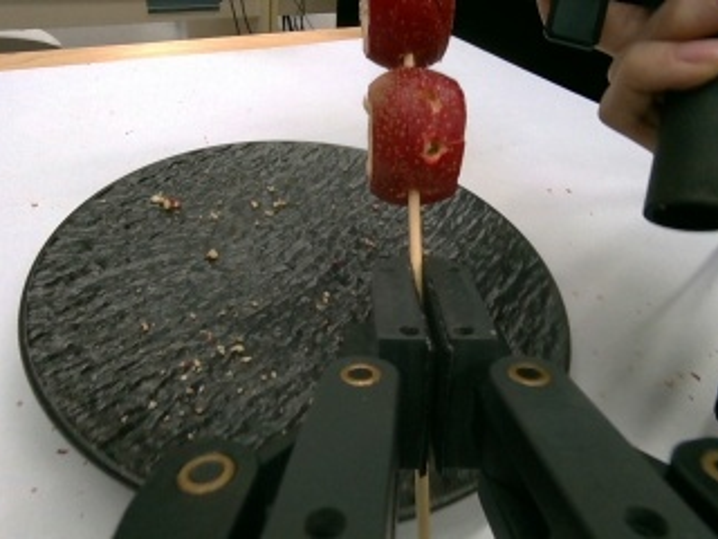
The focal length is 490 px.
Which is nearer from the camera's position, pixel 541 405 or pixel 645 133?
pixel 541 405

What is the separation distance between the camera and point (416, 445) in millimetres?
79

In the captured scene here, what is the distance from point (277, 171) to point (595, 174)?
236 mm

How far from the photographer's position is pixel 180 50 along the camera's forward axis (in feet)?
1.43

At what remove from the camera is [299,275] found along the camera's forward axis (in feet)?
0.70

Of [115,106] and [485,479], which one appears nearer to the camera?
[485,479]

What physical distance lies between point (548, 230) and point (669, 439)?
13.6cm

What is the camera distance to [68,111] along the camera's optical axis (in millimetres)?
313

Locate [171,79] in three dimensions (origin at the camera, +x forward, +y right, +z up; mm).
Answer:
(371, -142, 144)

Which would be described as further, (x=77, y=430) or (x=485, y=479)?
(x=77, y=430)

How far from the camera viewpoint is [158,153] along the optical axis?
0.952 feet

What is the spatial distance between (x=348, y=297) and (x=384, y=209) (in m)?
0.07

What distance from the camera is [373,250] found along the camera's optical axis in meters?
0.23

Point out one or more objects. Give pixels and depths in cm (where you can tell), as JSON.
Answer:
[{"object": "round black slate plate", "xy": [149, 326], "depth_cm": 17.7}, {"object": "thin wooden skewer", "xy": [413, 230]}]

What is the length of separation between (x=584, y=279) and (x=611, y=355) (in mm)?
53

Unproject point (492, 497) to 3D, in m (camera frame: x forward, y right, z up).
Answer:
(0.073, 0.020, -0.034)

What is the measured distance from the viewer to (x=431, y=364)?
0.265 ft

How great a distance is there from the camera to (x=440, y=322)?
81mm
